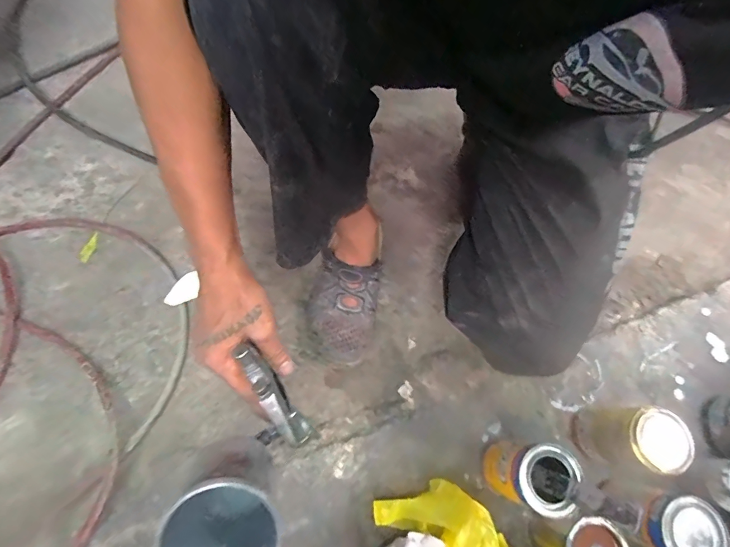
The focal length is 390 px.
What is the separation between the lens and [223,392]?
2.034 ft

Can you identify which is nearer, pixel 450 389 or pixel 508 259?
pixel 508 259

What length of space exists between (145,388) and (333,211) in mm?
424

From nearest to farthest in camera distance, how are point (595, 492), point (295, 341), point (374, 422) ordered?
point (595, 492) < point (374, 422) < point (295, 341)

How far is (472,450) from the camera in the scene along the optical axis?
567mm

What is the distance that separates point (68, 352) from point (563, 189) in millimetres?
748

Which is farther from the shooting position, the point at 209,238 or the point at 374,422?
the point at 374,422

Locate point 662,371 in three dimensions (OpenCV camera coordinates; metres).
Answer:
(0.468, 0.154, 0.620)

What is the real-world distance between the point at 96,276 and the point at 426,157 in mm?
641

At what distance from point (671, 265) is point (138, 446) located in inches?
37.73

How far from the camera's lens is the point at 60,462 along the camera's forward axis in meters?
0.570

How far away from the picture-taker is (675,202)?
818 millimetres

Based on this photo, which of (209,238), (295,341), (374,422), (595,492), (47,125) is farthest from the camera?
(47,125)

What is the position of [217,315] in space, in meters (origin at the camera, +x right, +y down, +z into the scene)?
(-0.133, 0.038, 0.356)

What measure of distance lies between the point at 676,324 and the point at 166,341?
0.832 m

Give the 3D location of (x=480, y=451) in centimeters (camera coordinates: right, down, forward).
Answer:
(16.6, 25.7, 56.7)

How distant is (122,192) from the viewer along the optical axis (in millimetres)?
736

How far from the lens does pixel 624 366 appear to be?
24.32 inches

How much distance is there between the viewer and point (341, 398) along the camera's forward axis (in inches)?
24.53

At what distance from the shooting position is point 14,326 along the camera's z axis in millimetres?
619

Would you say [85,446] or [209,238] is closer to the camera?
[209,238]

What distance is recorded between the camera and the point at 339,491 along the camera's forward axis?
21.25 inches

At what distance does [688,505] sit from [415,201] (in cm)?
57.1
